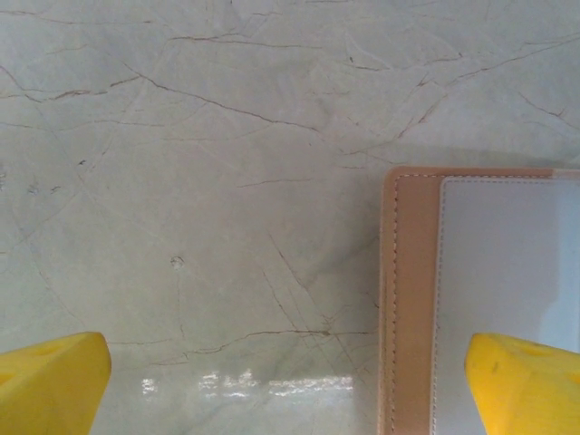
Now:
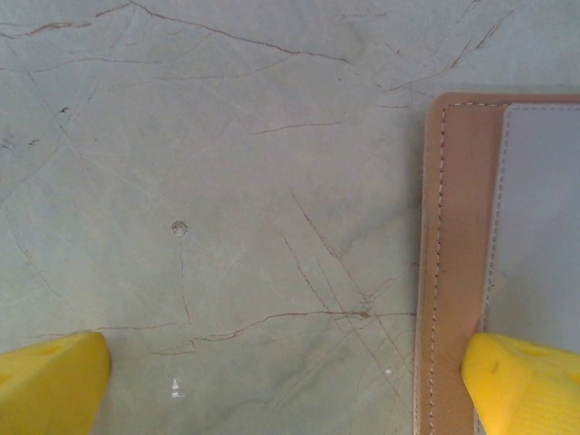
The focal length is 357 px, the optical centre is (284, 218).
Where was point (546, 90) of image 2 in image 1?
[472, 157]
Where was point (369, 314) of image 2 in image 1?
[329, 333]
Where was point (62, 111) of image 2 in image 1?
[81, 163]
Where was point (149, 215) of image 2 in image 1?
[152, 250]
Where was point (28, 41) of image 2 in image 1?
[53, 104]
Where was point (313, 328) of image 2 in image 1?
[284, 344]
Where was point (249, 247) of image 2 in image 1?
[234, 278]
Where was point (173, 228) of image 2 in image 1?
[172, 262]
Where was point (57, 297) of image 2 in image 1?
[73, 317]
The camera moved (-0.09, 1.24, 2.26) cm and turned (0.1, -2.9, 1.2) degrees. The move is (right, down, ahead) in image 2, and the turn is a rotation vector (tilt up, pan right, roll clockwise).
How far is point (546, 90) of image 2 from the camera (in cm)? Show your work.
Same point in image 1: (472, 157)
Lens distortion: small
Without the rotation = (472, 157) rotated by (-0.1, 2.9, -1.2) degrees = (494, 152)
Parallax in y = 152 - 90 = 62 px
Pixels from centre = 152 - 218 = -66 px
Depth = (focal length * move down - pixels from centre * move ahead) / parallax = (357 * 1.24 - (-66) * 2.26) / 62 = (442.68 - (-149.16)) / 62 = 591.84 / 62 = 9.5 cm
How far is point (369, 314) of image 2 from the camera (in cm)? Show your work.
Same point in image 1: (329, 333)
Lens distortion: small
Without the rotation = (329, 333) rotated by (-0.1, 2.9, -1.2) degrees = (350, 333)
Parallax in x = 350 - 369 = -19 px
Pixels from centre = 350 - 284 = 66 px
Depth = (focal length * move right - pixels from centre * move ahead) / parallax = (357 * (-0.09) - 66 * 2.26) / (-19) = (-32.13 - 149.16) / (-19) = -181.29 / (-19) = 9.5 cm
